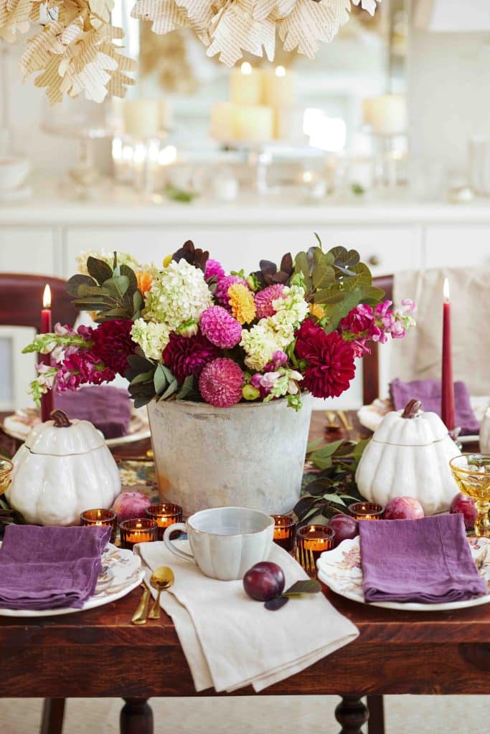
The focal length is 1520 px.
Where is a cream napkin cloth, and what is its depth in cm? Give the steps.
Location: (245, 623)
Edge pixels: (146, 578), (342, 646)
Apparent size = √((342 - 146)² + (646 - 578)²) = 207 px
Real size ≈ 23.1 cm
Depth = focal length · real size / apparent size = 1520 · 23.1 / 207 = 169.6 cm
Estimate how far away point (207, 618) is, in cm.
171.0
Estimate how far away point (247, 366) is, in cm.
194.3
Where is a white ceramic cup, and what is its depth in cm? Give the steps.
Location: (224, 541)
Edge pixels: (166, 544), (273, 537)
Apparent size = √((273 - 166)² + (544 - 537)²) = 107 px
Real size ≈ 12.7 cm
Depth = focal length · real size / apparent size = 1520 · 12.7 / 107 = 180.4 cm
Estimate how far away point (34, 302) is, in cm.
293.4
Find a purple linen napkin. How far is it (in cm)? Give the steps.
Location: (434, 401)
Edge pixels: (390, 383), (479, 423)
Apparent size = √((479 - 390)² + (423 - 383)²) = 98 px
Real size ≈ 16.0 cm
Depth = focal length · real size / apparent size = 1520 · 16.0 / 98 = 248.2 cm
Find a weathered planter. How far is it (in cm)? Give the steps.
Location: (230, 454)
Edge pixels: (153, 451), (303, 456)
Apparent size = √((303 - 153)² + (456 - 451)²) = 150 px
Real size ≈ 19.5 cm
Depth = focal length · real size / apparent size = 1520 · 19.5 / 150 = 197.6 cm
